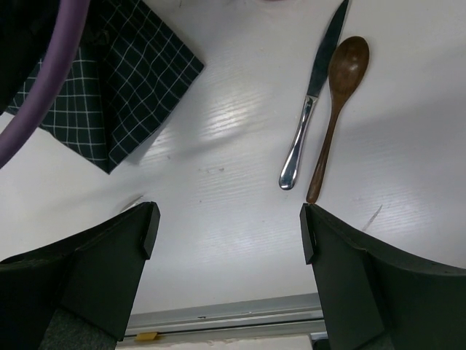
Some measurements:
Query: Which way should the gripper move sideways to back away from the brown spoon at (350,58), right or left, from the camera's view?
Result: Left
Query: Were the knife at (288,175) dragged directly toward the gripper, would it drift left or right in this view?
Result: Left
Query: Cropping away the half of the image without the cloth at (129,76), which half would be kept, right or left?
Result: Left
